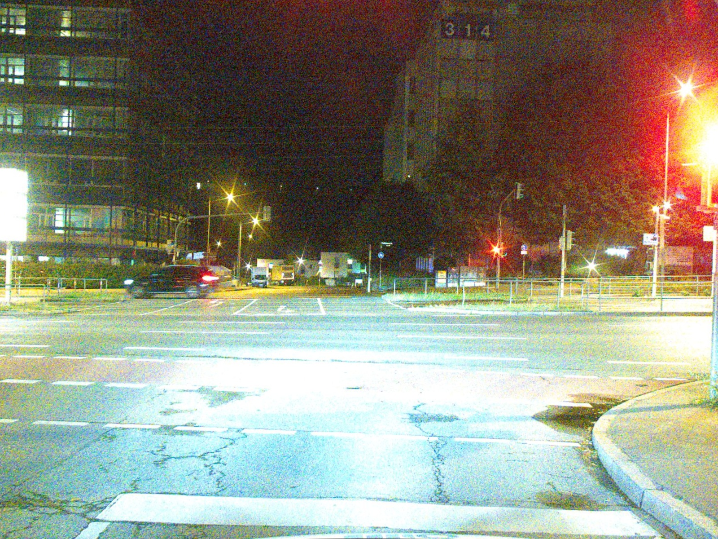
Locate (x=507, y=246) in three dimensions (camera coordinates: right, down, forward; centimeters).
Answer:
(1055, -154, 5141)

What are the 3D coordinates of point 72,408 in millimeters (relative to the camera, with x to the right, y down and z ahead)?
(-3073, 1422, 7812)

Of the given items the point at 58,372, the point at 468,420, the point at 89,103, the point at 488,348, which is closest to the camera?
the point at 468,420

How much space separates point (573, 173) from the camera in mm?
58718

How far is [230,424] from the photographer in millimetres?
7115

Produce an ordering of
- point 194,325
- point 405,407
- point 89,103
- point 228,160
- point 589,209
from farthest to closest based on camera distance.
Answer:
point 89,103
point 589,209
point 228,160
point 194,325
point 405,407

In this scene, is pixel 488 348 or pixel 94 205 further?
pixel 94 205

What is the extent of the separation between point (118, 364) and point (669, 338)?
12.4 meters

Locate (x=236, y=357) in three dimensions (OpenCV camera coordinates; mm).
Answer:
(-2121, 1456, 12586)

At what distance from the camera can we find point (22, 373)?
33.6 feet

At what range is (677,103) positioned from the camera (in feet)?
164

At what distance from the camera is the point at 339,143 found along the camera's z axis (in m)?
31.0

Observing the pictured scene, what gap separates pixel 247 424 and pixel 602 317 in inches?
663

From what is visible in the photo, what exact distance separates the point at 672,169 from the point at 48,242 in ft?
157

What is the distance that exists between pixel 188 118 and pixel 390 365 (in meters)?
72.3

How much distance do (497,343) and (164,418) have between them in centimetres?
965

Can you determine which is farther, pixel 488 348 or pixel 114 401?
pixel 488 348

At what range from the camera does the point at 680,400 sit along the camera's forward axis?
895cm

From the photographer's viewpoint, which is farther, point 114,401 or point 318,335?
point 318,335

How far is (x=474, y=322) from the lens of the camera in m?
20.7

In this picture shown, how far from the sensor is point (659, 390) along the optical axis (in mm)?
10158

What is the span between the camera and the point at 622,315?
22.5 meters

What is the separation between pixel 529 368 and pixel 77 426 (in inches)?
295
